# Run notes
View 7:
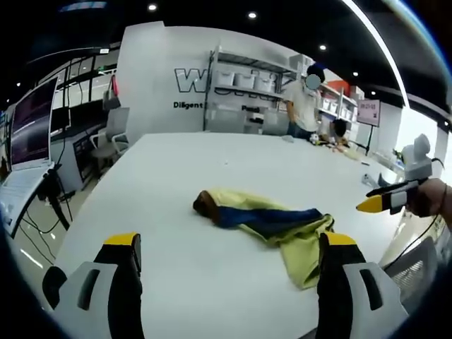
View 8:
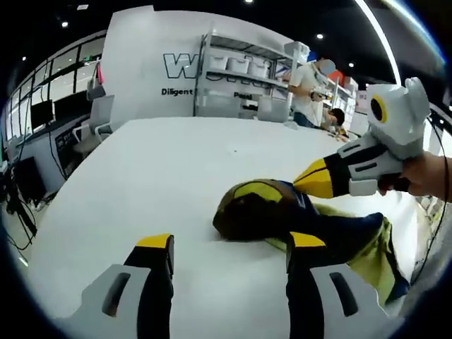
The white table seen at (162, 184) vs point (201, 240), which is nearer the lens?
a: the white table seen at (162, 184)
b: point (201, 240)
b: point (201, 240)
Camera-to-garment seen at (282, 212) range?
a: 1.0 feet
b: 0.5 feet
b: 0.5 feet
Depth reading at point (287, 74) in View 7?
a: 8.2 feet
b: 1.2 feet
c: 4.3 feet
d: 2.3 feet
a: 8.2 feet
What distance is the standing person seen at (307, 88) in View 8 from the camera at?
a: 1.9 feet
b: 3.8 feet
b: 3.8 feet
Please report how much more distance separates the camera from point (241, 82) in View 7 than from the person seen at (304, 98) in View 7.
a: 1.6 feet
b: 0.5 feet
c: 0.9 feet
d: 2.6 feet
d: 2.6 feet
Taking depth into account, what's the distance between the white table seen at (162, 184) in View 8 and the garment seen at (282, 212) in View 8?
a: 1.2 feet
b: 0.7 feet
b: 0.7 feet
